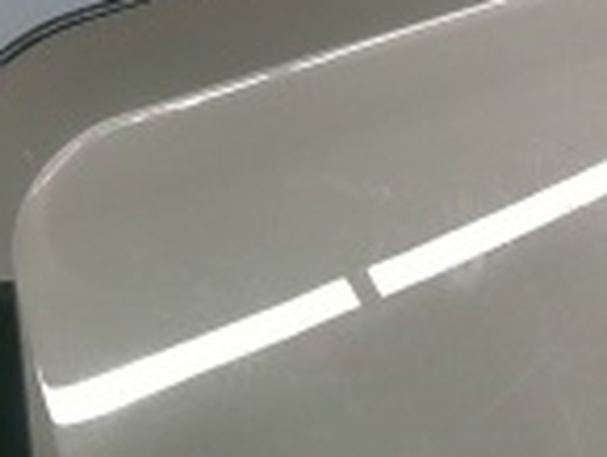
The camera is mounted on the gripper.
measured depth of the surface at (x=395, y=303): 5.7 in
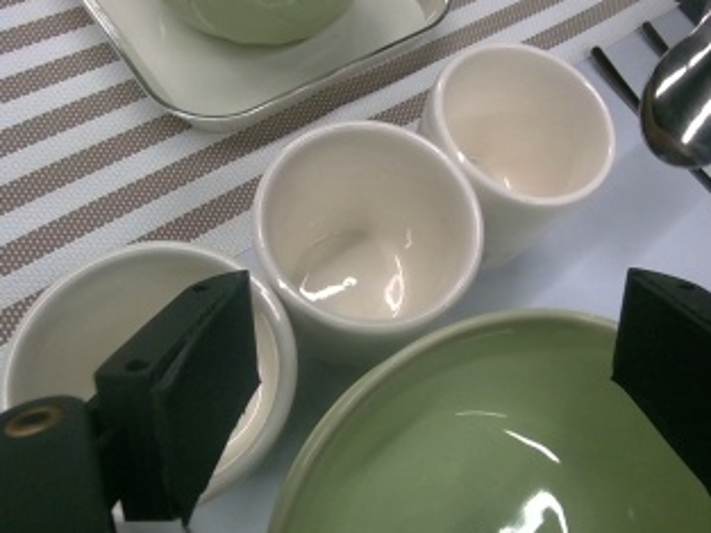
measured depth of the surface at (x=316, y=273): 7.5 in
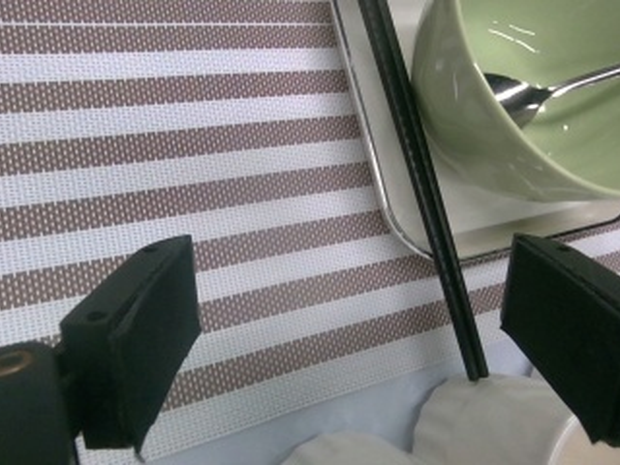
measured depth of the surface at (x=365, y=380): 6.8 in
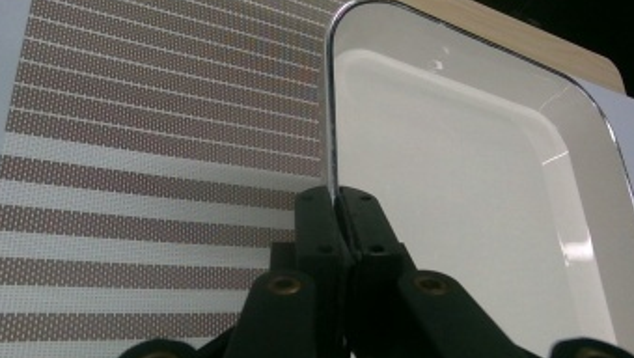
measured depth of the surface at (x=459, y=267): 7.4 in
